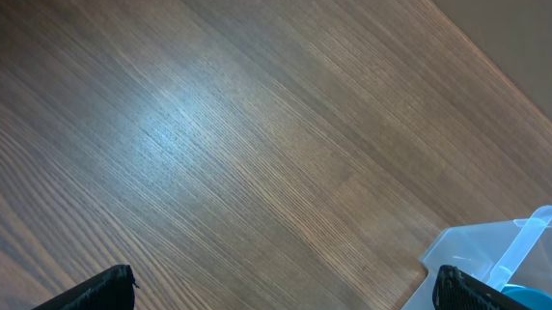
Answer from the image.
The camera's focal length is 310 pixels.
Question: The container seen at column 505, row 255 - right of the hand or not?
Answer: yes

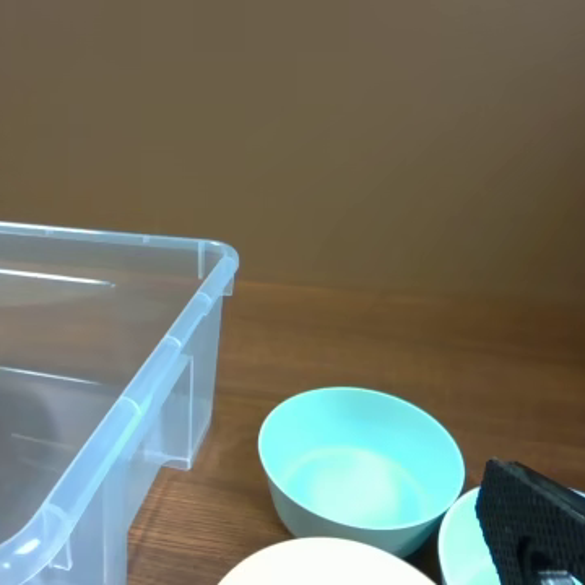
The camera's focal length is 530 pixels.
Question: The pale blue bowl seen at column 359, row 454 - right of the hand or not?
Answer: yes

